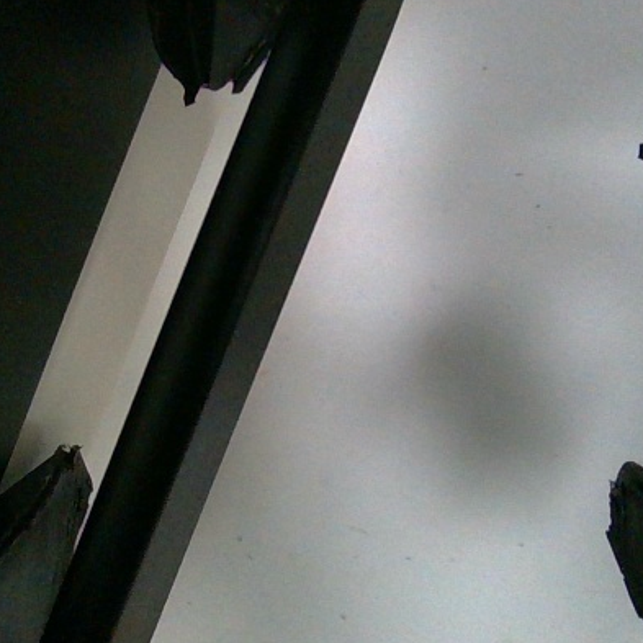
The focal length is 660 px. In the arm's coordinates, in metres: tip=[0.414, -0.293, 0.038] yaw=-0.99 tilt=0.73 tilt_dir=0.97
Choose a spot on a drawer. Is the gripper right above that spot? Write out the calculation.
Drawer: at (265, 130)
Where the gripper would land: (421, 433)
Offset right in the image: about -0.003 m
Offset up in the image: about 0.041 m
Image right, in the arm's axes = (cos(yaw), sin(yaw)) = (cos(-0.99), sin(-0.99)) = (0.549, -0.836)
Image up, in the arm's axes = (-sin(yaw), cos(yaw)) = (0.836, 0.549)
Move = offset right * image right + offset up * image up = -0.003 * (0.549, -0.836) + 0.041 * (0.836, 0.549) = (0.033, 0.025) m
Goal = tip + move = (0.414, -0.293) + (0.033, 0.025) = (0.447, -0.268) m
Length of the move = sqrt(0.033^2 + 0.025^2) = 0.041 m
Lined up (within 0.02 m)? 0.041 >= 0.02, so no
